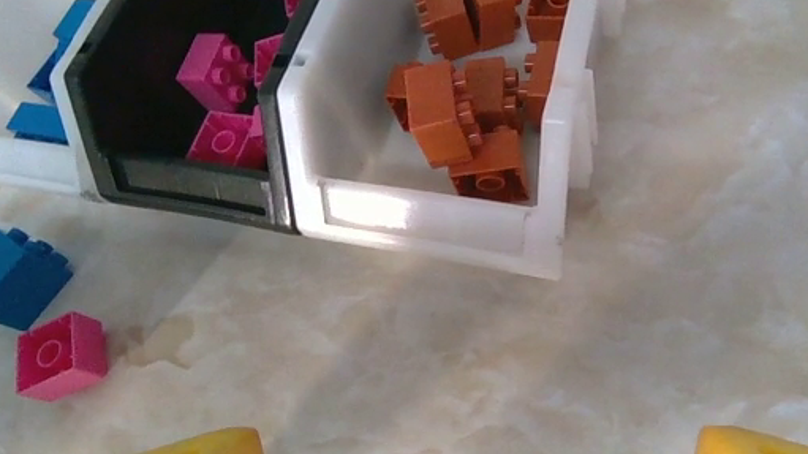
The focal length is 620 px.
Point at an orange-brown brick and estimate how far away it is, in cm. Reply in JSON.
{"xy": [441, 122], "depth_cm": 24.3}
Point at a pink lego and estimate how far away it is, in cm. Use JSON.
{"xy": [62, 355], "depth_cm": 29.4}
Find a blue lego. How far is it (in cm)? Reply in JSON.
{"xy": [18, 272], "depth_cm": 31.7}
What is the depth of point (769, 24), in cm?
30.5
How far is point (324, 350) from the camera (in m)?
0.29
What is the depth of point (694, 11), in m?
0.32
